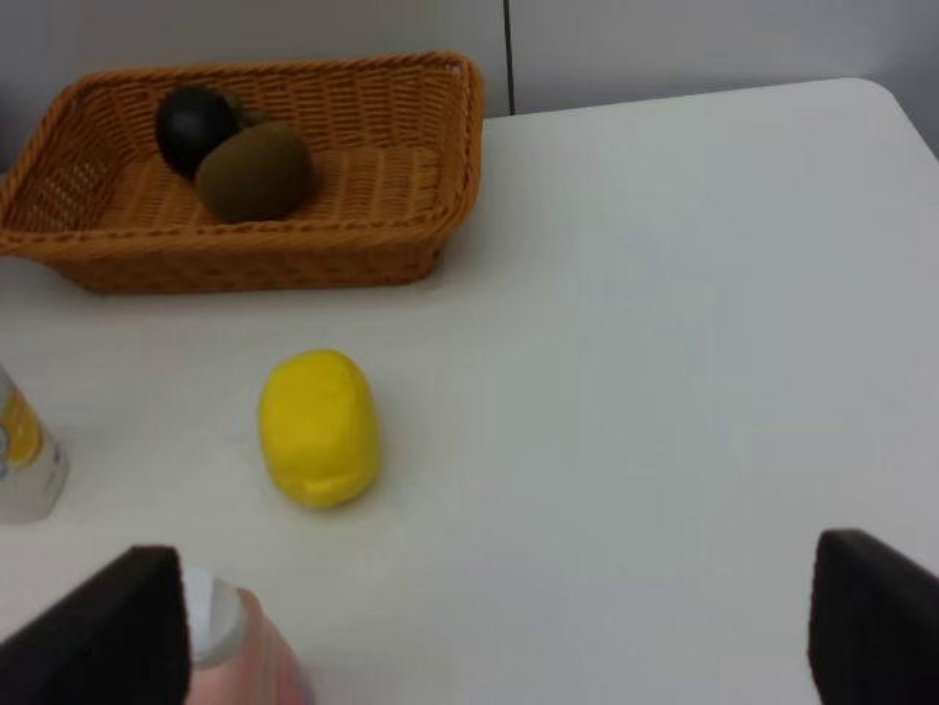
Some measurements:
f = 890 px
[request] If arms enter from the left and right edges of the photo and the nearer arm always does the grasp, should the left arm take the pink white-capped bottle at 236,646?
(A) yes
(B) no
[reply] A
[request] Would a person facing the camera need to reach to their left to get the pink white-capped bottle at 236,646?
(A) yes
(B) no
[reply] B
[request] If a grasp were aimed at the exact centre of this view, on which side of the gripper would the yellow lemon at 319,426 be, right or left?
(A) right
(B) left
[reply] B
